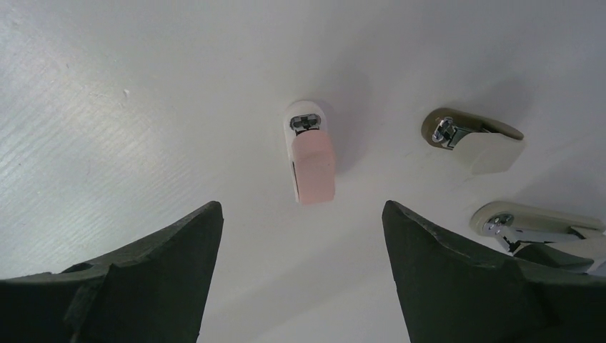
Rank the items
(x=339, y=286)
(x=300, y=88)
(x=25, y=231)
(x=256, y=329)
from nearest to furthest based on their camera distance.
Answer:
1. (x=300, y=88)
2. (x=25, y=231)
3. (x=339, y=286)
4. (x=256, y=329)

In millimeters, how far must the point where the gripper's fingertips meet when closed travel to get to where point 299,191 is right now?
43

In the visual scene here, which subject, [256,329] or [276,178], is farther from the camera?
[256,329]

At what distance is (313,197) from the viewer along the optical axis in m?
0.195

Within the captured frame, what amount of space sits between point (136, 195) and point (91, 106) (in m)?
0.067

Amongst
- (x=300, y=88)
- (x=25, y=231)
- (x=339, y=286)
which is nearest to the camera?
(x=300, y=88)

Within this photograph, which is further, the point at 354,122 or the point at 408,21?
the point at 354,122

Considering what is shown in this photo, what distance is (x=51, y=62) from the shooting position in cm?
16.2

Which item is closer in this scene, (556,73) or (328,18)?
(328,18)

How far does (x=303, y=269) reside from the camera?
289mm

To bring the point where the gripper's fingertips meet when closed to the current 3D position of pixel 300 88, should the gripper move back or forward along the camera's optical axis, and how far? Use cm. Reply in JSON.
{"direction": "forward", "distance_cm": 4.0}

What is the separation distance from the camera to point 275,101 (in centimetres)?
19.2

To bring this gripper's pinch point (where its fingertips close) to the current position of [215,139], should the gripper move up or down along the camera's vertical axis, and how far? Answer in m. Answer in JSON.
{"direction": "up", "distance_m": 0.038}

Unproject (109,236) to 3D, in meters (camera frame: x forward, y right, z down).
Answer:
(0.234, -0.150, 0.050)

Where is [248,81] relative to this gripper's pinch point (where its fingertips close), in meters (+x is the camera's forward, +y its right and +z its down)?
(0.033, -0.032, -0.071)

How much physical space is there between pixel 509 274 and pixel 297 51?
0.501ft

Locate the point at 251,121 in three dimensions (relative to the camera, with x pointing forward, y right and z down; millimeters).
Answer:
(197, -35, -33)

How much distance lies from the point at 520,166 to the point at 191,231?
0.266 metres

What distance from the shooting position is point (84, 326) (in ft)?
0.186

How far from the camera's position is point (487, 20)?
0.598ft

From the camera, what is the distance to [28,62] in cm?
16.0

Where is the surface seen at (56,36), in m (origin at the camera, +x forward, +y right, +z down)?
(0.156, -0.127, -0.070)

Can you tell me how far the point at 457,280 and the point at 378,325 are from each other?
0.338 metres

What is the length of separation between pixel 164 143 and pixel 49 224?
0.111m

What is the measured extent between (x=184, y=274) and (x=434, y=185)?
0.694 feet

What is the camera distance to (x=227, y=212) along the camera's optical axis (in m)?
0.236

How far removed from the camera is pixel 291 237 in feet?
0.860
